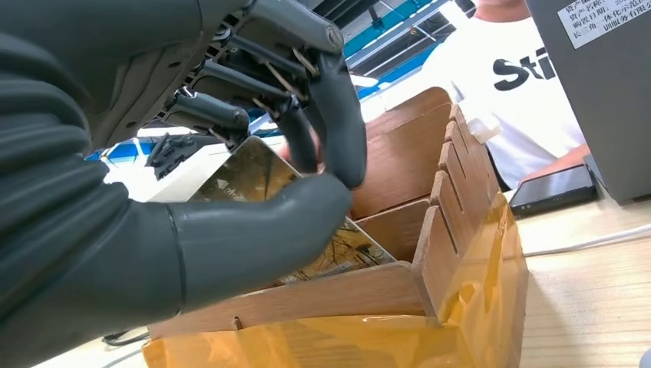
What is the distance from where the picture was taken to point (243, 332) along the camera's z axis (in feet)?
0.43

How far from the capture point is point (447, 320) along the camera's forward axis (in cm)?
8.8
